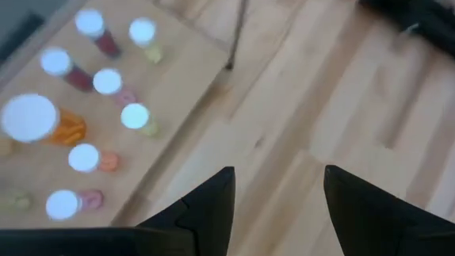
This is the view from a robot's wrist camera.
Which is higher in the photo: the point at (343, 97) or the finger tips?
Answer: The point at (343, 97) is higher in the photo.
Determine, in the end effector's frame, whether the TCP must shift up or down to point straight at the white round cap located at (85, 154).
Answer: For pointing at the white round cap located at (85, 154), the required vertical shift in the gripper's frame is down.
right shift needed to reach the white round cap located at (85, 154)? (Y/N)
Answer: N
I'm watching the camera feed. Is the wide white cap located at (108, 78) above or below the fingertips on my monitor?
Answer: The wide white cap located at (108, 78) appears above the fingertips in the picture.
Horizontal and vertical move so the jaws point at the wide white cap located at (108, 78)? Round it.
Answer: Roughly 16 centimeters left and 2 centimeters up.
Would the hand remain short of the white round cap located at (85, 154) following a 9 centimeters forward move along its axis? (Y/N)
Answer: Y
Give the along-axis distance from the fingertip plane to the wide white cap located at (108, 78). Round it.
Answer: The wide white cap located at (108, 78) is 16 centimeters ahead.
